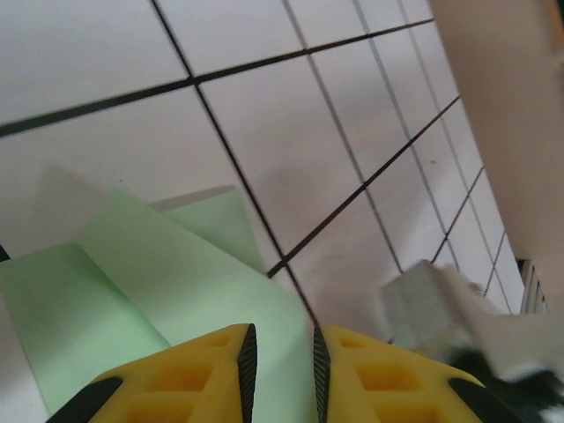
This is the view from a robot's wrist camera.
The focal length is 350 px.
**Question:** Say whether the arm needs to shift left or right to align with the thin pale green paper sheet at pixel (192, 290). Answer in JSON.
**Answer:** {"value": "left"}

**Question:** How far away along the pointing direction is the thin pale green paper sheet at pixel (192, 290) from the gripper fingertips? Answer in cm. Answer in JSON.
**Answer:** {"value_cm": 4.7}

